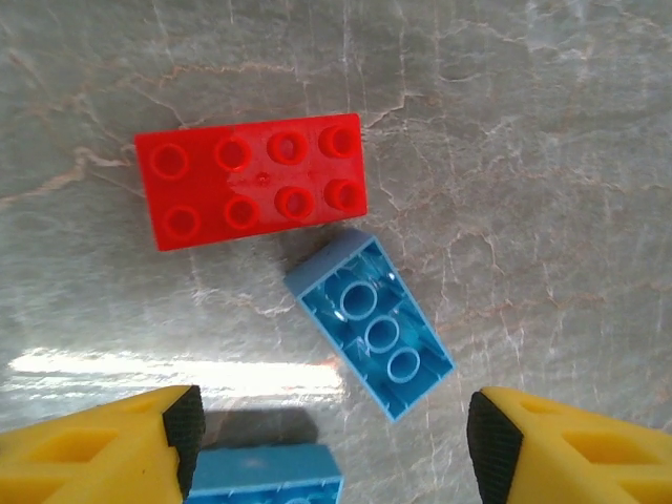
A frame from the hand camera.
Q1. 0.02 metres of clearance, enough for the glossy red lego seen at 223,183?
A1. no

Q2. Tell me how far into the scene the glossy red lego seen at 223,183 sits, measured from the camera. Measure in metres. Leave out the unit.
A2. 0.113

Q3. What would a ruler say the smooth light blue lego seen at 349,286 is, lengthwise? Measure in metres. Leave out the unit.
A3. 0.065

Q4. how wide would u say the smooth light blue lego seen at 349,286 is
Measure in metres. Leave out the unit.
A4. 0.030

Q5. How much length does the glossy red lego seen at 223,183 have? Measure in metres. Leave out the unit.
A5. 0.062

